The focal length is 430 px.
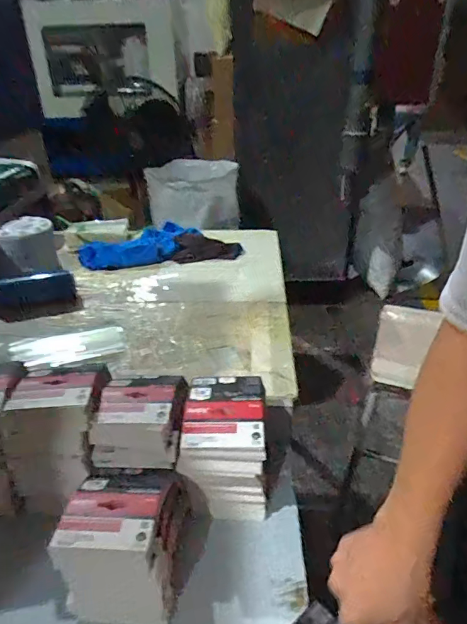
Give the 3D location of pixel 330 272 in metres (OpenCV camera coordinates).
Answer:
(0.492, -0.199, 2.164)

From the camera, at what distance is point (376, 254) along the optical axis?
2.252 m

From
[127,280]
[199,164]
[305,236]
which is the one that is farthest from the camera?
[305,236]

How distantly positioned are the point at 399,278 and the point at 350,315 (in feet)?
1.335

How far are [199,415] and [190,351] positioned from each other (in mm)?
258

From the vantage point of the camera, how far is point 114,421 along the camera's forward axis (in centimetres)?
53.5

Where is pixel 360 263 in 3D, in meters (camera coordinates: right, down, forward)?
(0.659, -0.250, 2.220)

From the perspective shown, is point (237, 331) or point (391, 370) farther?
point (391, 370)

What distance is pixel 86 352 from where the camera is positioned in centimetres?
76.9

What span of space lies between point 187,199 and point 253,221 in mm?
315

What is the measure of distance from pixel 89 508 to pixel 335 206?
1808 millimetres

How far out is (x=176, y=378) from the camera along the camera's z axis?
0.626 metres

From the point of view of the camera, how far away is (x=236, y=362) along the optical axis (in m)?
0.757

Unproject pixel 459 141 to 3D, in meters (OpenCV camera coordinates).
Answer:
(1.204, -0.908, 2.281)

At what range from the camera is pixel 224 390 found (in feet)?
1.905

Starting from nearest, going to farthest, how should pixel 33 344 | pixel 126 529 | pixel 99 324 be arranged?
pixel 126 529 < pixel 33 344 < pixel 99 324

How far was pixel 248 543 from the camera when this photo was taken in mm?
542

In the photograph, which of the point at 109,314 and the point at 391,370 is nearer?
the point at 109,314

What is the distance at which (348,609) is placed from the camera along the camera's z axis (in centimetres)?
34.2

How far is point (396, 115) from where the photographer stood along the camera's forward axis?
1.815 meters

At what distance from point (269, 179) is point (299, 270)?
0.491 metres

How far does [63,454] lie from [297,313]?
5.559 ft
